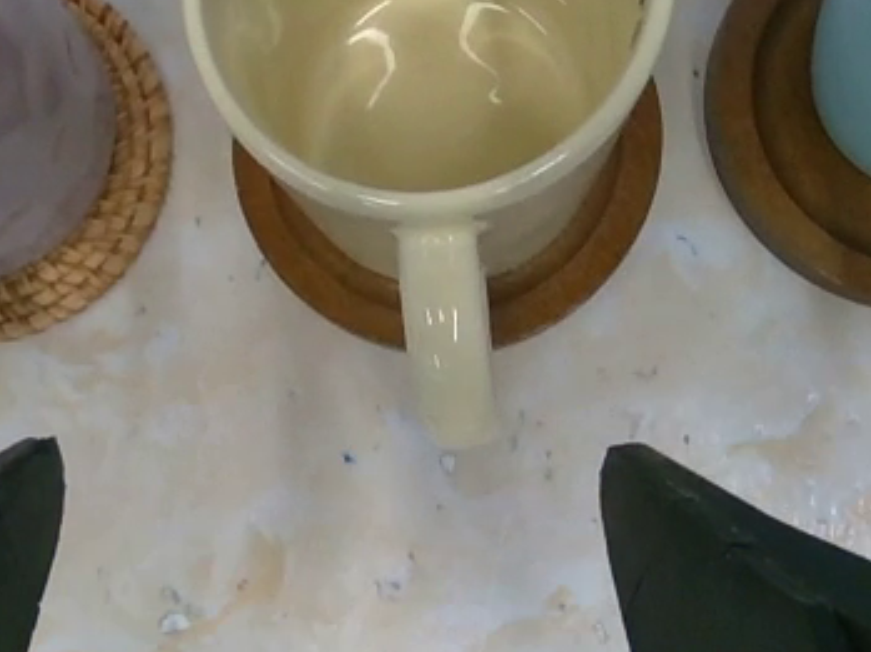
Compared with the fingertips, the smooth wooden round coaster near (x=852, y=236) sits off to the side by 13 centimetres right.
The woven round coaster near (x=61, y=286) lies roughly 14 centimetres from the fingertips.
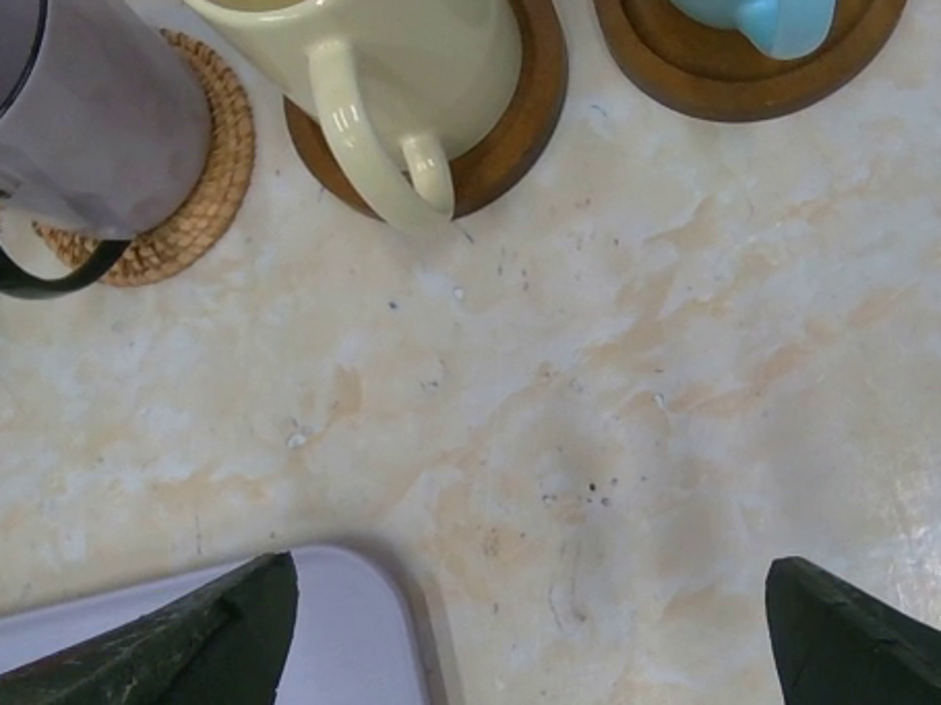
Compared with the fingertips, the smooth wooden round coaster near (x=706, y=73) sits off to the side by 6 centimetres right.
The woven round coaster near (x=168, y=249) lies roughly 25 centimetres from the fingertips.
